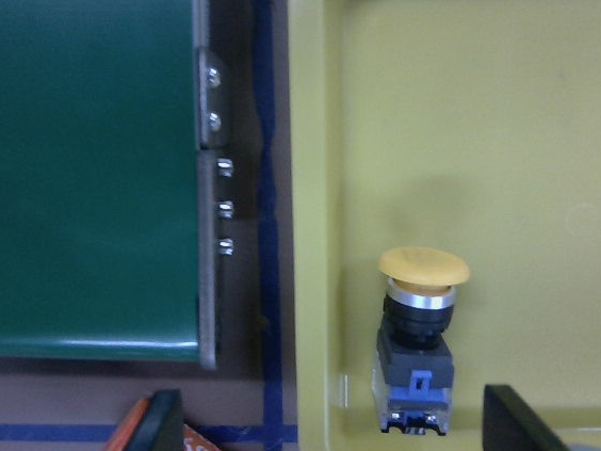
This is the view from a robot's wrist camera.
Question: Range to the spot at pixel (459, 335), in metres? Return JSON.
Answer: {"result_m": 0.250}

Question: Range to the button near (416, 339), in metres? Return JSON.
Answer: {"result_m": 0.213}

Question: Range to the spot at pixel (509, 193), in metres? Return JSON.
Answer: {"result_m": 0.238}

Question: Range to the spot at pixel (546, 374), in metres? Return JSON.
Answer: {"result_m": 0.252}

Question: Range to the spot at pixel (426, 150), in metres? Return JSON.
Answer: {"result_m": 0.236}

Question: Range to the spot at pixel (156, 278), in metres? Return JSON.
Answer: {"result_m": 0.174}

